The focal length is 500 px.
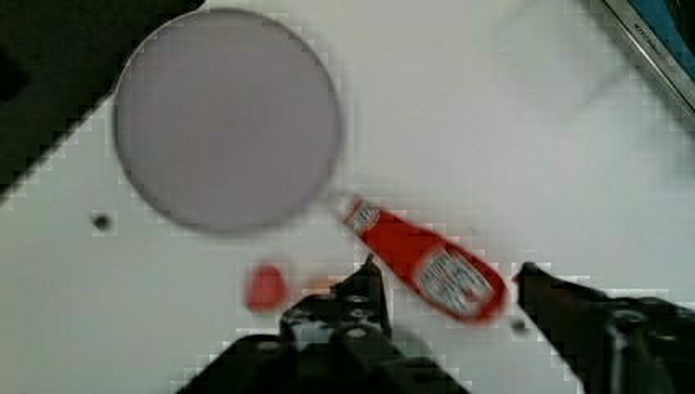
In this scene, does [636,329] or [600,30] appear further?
[600,30]

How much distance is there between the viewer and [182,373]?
0.541m

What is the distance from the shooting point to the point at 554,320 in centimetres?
15.8

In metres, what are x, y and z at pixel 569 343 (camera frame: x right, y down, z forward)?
(0.062, 0.044, 0.146)

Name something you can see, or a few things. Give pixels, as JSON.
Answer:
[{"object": "Ketchup", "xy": [426, 260]}]

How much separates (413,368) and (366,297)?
4.6 cm

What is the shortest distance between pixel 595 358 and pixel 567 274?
45.4 cm

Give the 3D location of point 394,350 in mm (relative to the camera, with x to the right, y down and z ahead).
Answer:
(8, 32, 103)

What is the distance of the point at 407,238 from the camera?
0.514m

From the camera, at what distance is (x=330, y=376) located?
103mm

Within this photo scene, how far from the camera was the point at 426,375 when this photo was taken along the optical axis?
86 millimetres

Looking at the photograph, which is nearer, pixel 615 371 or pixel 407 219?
pixel 615 371

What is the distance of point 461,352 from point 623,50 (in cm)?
37.2

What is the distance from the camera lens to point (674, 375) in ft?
0.286

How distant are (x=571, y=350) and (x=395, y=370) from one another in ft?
0.262

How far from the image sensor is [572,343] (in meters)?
0.144

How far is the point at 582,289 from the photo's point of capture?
144 millimetres
